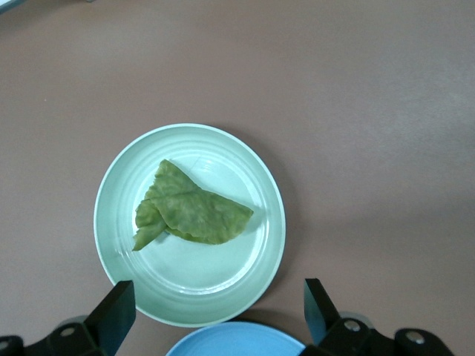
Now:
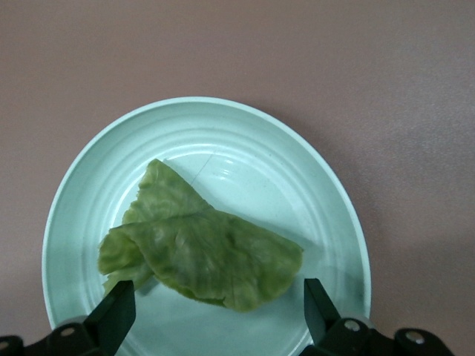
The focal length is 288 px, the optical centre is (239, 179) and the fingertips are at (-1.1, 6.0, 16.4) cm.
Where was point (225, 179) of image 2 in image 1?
[208, 171]
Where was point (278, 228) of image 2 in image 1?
[239, 199]
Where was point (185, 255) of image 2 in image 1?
[185, 214]
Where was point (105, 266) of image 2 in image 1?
[138, 222]
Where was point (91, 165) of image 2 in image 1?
[123, 163]
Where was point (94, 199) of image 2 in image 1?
[124, 184]
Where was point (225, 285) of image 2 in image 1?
[208, 230]
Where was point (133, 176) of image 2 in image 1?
[149, 170]
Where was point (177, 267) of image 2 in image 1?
[181, 221]
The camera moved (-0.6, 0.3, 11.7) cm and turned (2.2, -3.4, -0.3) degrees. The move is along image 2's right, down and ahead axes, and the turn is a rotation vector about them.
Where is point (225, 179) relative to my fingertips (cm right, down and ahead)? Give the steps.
Match in image 1: (208, 171)
Lens distortion: small
Corrected for the turn = (208, 171) rotated by (-2.2, 3.4, 0.3) degrees = (225, 182)
Parallax in y = 182 − 179 = 3 px, too small to triangulate
Estimated depth ≈ 17.6 cm
Right of the camera = (x − centre x) × depth ÷ focal length = (225 − 239) × 17.6 ÷ 288 = -0.9 cm
Down from the camera = (y − centre y) × depth ÷ focal length = (179 − 179) × 17.6 ÷ 288 = 0.0 cm
Offset = (right, down, depth) − fingertips = (-0.9, 0.0, 17.6) − (-1.1, 6.0, 16.4) = (0.2, -6.0, 1.2) cm
Between the fingers? no
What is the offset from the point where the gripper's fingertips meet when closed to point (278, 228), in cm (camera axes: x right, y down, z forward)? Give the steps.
Match in image 1: (239, 199)
Lens distortion: small
Corrected for the turn = (239, 199) rotated by (-2.2, 3.4, 0.3) degrees = (256, 210)
Parallax in x = 256 − 278 = -22 px
Pixels from centre = 256 − 239 = 17 px
Depth = (focal length × move right − pixels from centre × move ahead) ÷ parallax = (288 × (-0.6) − 17 × 11.7) ÷ (-22) = (-172.8 − 198.9) ÷ (-22) = -371.7 ÷ (-22) = 16.9 cm
Right of the camera = (x − centre x) × depth ÷ focal length = (278 − 239) × 16.9 ÷ 288 = 2.3 cm
Down from the camera = (y − centre y) × depth ÷ focal length = (228 − 179) × 16.9 ÷ 288 = 2.9 cm
Offset = (right, down, depth) − fingertips = (2.3, 2.9, 16.9) − (-1.1, 6.0, 16.4) = (3.4, -3.1, 0.5) cm
Between the fingers? no
